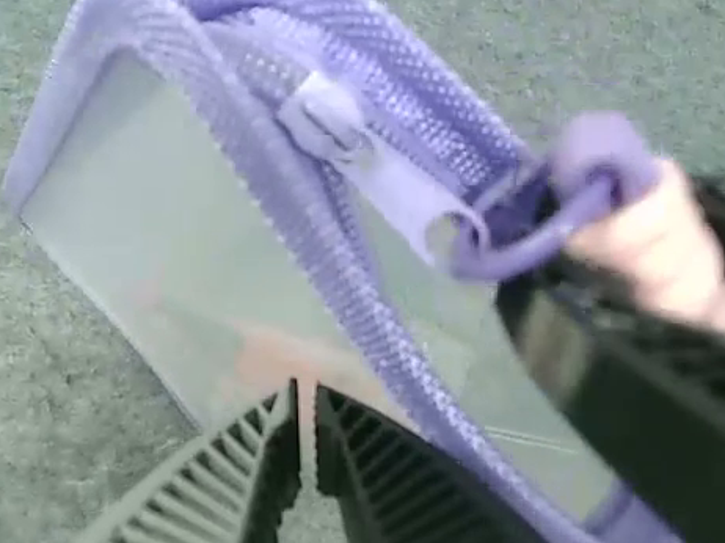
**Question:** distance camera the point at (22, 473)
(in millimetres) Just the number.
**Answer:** 261

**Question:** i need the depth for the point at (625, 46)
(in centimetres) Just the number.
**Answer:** 56.4

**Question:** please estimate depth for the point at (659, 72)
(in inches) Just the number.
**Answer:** 22.3

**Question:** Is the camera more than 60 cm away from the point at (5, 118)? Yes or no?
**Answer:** No

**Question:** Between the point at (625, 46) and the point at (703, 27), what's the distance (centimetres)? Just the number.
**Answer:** 11.8

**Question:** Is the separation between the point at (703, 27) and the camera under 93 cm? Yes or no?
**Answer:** Yes

